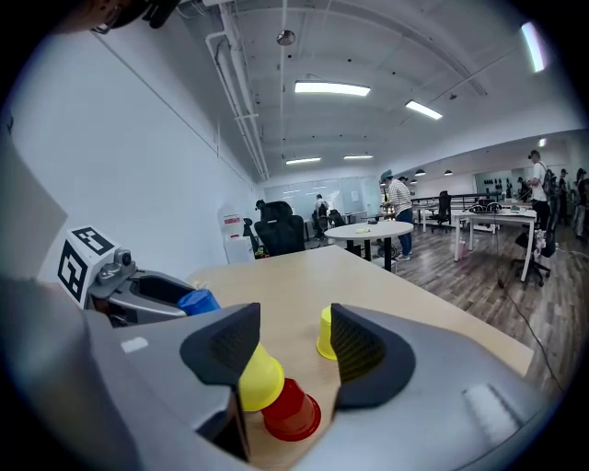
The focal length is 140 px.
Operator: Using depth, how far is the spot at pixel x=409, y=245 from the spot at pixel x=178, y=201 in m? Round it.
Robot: 3.2m
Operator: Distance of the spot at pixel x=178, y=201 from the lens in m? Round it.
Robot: 0.9m
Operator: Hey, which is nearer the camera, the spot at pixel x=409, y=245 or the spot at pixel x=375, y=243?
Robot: the spot at pixel x=409, y=245
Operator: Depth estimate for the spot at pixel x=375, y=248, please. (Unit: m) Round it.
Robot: 2.8m
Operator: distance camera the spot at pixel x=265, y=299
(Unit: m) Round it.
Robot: 0.4m
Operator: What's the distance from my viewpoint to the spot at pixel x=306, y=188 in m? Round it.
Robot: 4.9m
